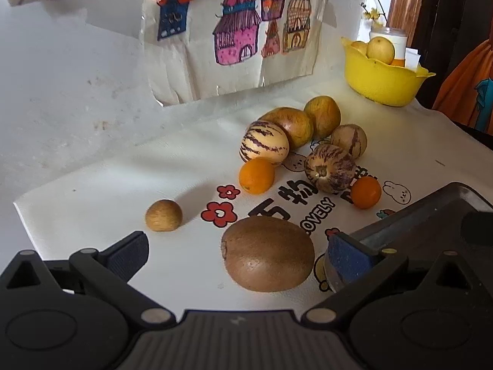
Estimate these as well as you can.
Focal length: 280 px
Prompt: Which is shorter in length in real life, the brown kiwi or the small brown round fruit at x=164, y=215?
Response: the small brown round fruit

Prompt: Depth relative to the camera, the yellow bowl at x=384, y=81 vs the small brown round fruit at x=164, y=215: closer or farther?
Response: farther

Prompt: Getting the yellow bowl at x=384, y=81 to the small brown round fruit at x=164, y=215 means moving it which way on screen, right or left?
Response: left

